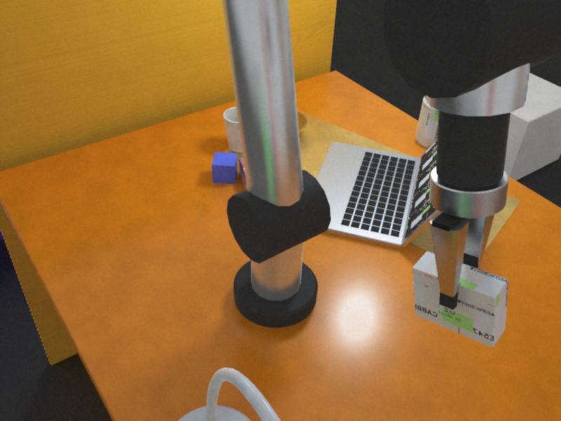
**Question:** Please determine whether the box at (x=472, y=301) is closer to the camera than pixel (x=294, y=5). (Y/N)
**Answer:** Y

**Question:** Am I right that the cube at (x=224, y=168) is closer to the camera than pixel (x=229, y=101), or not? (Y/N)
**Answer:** Y

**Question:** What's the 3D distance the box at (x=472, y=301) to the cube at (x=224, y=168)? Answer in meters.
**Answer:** roughly 0.710 meters

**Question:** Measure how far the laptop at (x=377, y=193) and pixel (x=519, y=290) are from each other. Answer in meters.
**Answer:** roughly 0.330 meters

